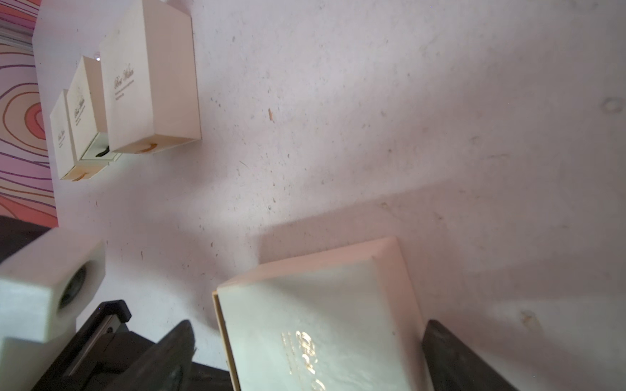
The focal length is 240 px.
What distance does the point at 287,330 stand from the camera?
0.111 metres

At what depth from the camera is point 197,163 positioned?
0.665 feet

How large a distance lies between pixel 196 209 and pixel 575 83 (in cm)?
23.2

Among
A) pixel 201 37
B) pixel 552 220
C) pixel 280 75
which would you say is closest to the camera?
pixel 552 220

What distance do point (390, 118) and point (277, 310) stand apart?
0.328 ft

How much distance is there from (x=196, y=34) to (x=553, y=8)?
0.215 metres

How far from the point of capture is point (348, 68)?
123 millimetres

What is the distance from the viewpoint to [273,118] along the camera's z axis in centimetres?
15.2

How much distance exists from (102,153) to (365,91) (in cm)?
31.4

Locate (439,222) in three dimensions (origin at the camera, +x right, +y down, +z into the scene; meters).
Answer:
(0.055, 0.011, 0.107)

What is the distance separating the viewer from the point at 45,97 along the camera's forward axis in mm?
536

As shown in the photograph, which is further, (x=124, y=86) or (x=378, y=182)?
(x=124, y=86)

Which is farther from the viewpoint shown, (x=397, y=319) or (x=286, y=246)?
(x=286, y=246)

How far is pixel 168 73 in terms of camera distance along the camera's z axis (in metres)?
0.177

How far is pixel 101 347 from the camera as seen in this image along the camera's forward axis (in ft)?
0.438

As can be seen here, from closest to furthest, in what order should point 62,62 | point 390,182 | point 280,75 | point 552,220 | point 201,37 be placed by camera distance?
point 552,220
point 390,182
point 280,75
point 201,37
point 62,62

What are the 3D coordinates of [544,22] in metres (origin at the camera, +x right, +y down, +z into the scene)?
(0.079, -0.055, 0.084)

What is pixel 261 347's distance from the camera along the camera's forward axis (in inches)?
4.75

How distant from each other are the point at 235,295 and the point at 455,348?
100 mm

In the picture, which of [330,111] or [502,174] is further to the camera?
[330,111]

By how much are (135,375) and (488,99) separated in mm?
144

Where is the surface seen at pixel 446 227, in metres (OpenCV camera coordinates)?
(0.058, 0.013, 0.105)

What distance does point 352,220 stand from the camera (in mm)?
128
